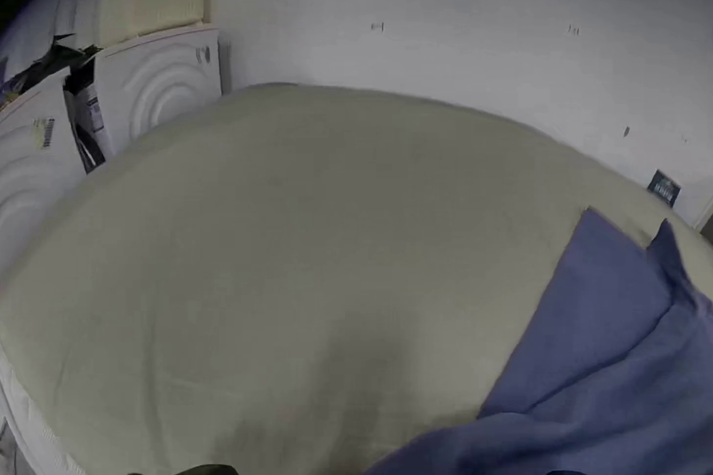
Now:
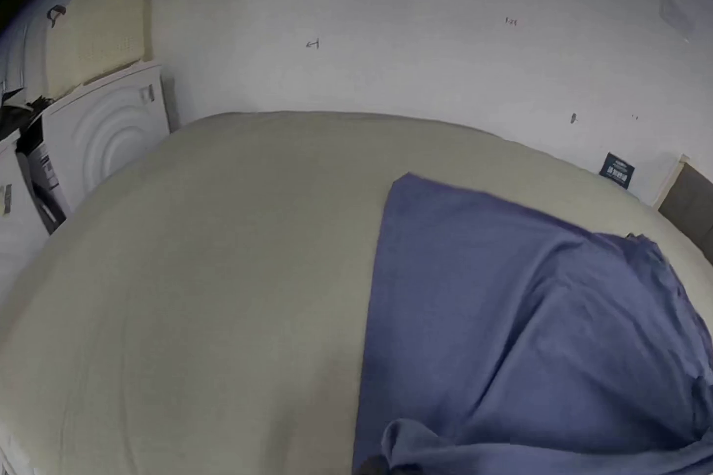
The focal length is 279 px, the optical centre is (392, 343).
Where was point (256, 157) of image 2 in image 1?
[322, 114]
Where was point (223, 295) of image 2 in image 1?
[293, 216]
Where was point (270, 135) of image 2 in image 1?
[333, 100]
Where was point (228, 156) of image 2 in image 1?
[291, 111]
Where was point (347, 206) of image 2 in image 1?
[427, 161]
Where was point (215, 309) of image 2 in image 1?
[283, 228]
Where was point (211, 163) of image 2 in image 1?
[272, 114]
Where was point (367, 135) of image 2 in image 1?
[433, 112]
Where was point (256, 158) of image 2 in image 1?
[322, 114]
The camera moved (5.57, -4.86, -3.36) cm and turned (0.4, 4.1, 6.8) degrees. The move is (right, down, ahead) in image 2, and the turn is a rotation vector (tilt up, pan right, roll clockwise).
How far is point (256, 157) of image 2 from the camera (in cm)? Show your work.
Same point in image 1: (322, 114)
Lens distortion: too large to triangulate
Estimated depth ≈ 43.2 cm
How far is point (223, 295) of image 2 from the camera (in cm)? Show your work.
Same point in image 1: (293, 216)
Lens distortion: too large to triangulate
Estimated depth ≈ 24.2 cm
